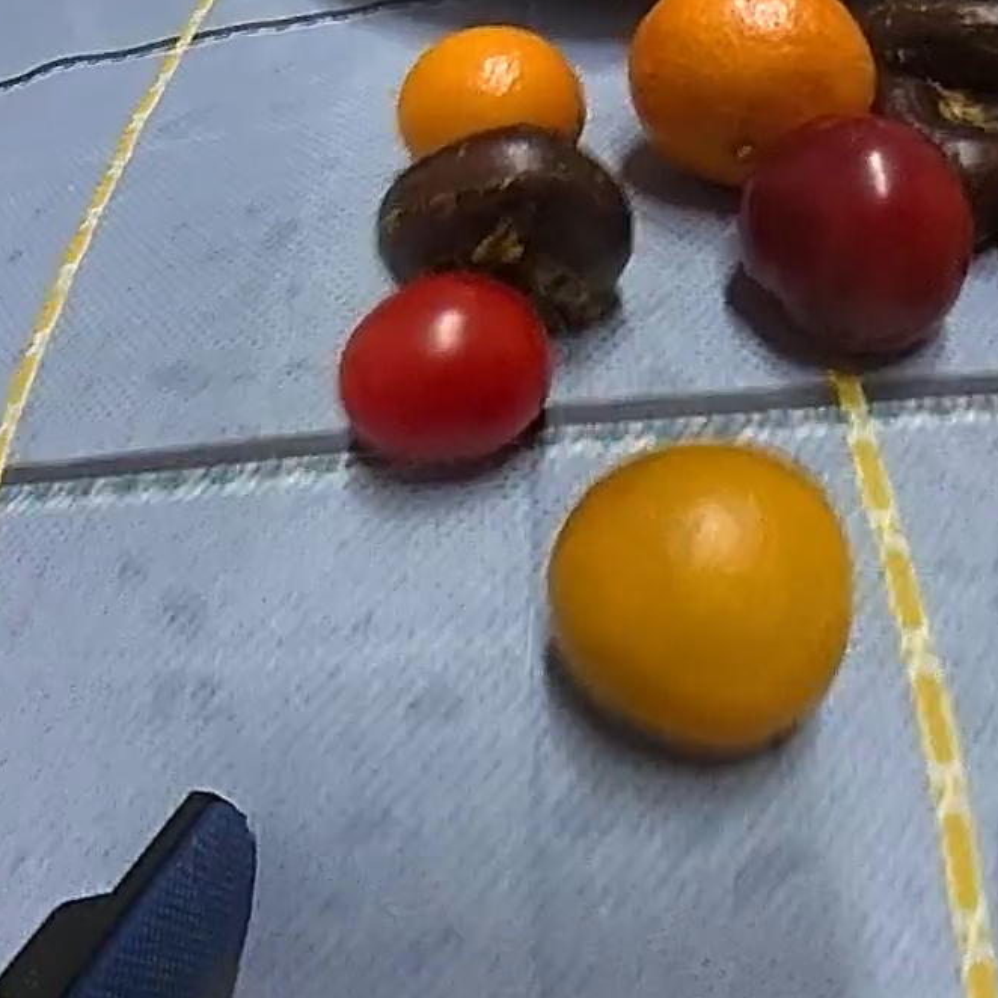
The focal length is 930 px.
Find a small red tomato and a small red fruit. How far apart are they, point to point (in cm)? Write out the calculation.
Small red tomato: pixel (440, 373), depth ~ 12.7 cm
Small red fruit: pixel (852, 217), depth ~ 13.3 cm
Difference across the image ~ 6.6 cm
Depth difference = 13.3 - 12.7 = 0.6 cm
Distance = sqrt(difference across the image**2 + depth difference**2) = sqrt(6.6**2 + 0.6**2) = 6.6 cm
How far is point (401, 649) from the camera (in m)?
0.128
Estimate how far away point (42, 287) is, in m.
0.172
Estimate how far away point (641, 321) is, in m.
0.161
